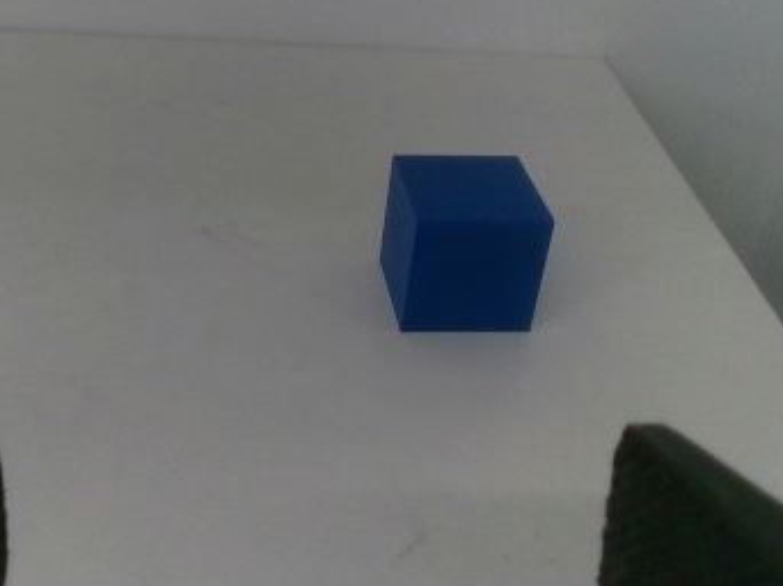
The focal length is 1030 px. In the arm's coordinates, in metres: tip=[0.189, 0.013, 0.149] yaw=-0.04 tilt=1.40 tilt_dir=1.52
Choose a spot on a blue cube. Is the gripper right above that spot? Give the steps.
Blue cube: pixel (463, 239)
Going straight down, the gripper lands: below the image
Offset right in the image ≈ 0.075 m
Offset up in the image ≈ 0.237 m
Image right, in the arm's axes = (cos(yaw), sin(yaw)) = (cos(-0.04), sin(-0.04)) = (0.999, -0.040)
Image up, in the arm's axes = (-sin(yaw), cos(yaw)) = (0.040, 0.999)
Move = offset right × image right + offset up × image up = 0.075 × (0.999, -0.040) + 0.237 × (0.040, 0.999) = (0.084, 0.234) m
Goal = tip + move = (0.189, 0.013) + (0.084, 0.234) = (0.273, 0.247) m
Distance to move = √(0.084² + 0.234²) = 0.249 m
Lined up (within 0.02 m)? 0.249 ≥ 0.02, so no
